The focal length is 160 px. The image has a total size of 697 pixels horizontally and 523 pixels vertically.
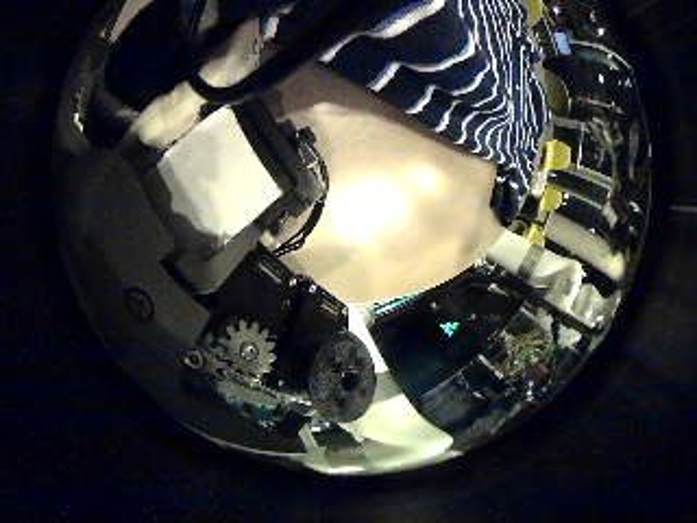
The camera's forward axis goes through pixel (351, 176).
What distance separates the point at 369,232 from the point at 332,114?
8.8 cm

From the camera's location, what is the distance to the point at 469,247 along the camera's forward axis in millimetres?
198

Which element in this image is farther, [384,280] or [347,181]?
[384,280]

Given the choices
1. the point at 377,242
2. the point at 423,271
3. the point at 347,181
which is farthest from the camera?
the point at 423,271

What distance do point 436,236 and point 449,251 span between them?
5.2 cm

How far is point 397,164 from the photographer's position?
4.54 inches

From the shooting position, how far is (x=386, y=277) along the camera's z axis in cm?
14.8

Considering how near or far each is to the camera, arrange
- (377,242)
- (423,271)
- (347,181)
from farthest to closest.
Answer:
(423,271) > (377,242) > (347,181)

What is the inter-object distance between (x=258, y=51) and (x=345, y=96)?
5.7cm

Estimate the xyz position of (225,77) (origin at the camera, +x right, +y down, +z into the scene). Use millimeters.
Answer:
(-67, -53, 65)

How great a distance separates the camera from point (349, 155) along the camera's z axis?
10.2 centimetres

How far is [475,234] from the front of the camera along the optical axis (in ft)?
0.64

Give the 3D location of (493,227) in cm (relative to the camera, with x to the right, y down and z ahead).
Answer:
(24.3, 8.8, 21.7)

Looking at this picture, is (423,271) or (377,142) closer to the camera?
(377,142)

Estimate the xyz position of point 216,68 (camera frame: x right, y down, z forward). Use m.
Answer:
(-0.073, -0.058, 0.062)

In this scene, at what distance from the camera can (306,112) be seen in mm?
87

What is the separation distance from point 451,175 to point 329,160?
11.5cm

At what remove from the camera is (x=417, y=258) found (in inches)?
6.11

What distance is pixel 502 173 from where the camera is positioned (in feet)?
0.58

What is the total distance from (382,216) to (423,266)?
0.10 metres

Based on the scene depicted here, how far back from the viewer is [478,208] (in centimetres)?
17.6

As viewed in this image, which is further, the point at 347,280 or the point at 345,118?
the point at 347,280
